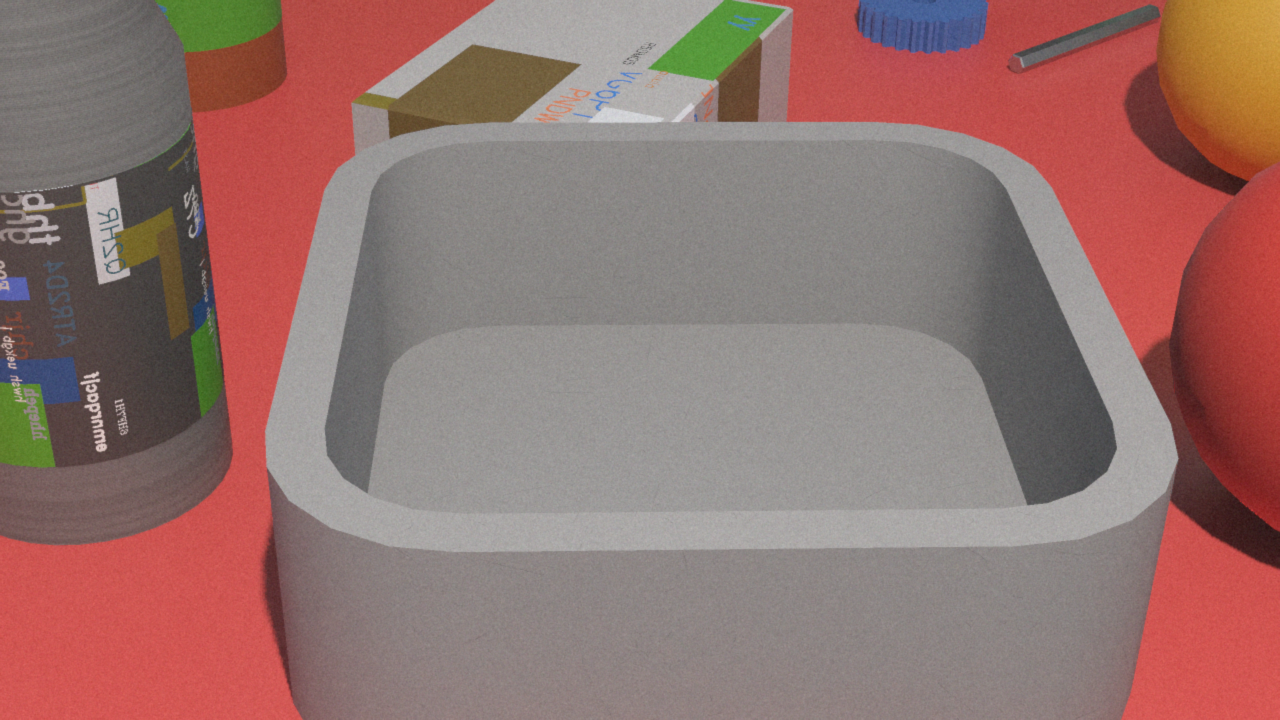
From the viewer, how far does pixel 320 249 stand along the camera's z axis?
0.289m

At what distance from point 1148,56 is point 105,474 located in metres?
0.295

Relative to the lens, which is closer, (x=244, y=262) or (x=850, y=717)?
(x=850, y=717)

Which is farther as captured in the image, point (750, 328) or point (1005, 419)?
point (750, 328)

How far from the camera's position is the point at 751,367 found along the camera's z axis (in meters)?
0.333

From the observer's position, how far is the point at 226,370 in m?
0.335

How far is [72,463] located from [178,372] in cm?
2.1

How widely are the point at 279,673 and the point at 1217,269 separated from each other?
15.1 cm

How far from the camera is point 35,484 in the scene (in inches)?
11.20

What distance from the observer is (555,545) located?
0.226 metres

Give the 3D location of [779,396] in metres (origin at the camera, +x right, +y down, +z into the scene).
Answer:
(0.024, 0.006, 0.324)

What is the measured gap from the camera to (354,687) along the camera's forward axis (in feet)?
0.790

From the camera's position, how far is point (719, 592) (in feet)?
0.751

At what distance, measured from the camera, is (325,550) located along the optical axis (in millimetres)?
231

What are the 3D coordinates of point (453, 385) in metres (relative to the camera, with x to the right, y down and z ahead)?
(-0.033, 0.004, 0.326)

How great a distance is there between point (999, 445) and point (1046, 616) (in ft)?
0.266

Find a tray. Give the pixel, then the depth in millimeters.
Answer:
(709, 392), 325 millimeters

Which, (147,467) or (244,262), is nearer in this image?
(147,467)
